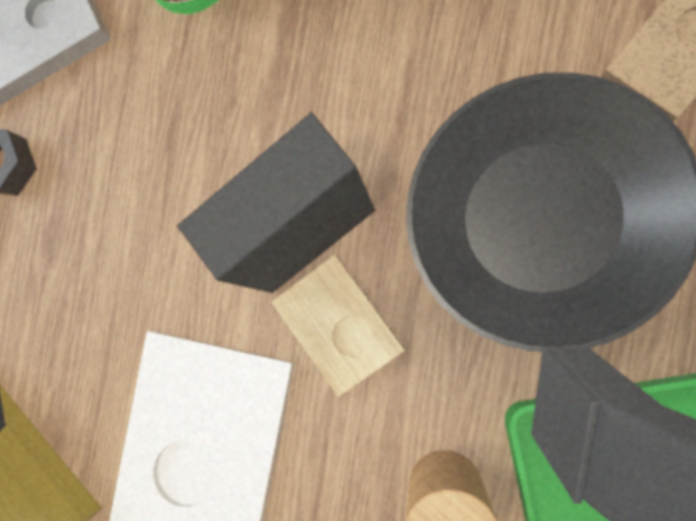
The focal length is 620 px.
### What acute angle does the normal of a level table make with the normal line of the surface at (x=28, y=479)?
Approx. 78°

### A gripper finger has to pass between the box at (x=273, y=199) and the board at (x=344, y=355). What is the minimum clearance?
Approx. 0.5 cm

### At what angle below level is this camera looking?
Approx. 81°

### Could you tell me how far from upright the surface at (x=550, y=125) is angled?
Approx. 60°

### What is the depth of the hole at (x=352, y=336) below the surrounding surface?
Approx. 0.4 cm

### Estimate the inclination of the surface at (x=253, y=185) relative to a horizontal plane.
Approx. 0°

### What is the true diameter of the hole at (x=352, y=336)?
Approx. 2.3 cm

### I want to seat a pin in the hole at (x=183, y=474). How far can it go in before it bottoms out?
Approx. 0.7 cm

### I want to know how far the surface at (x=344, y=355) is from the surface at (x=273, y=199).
Approx. 11.8 cm

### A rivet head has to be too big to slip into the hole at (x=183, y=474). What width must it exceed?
Approx. 4.0 cm

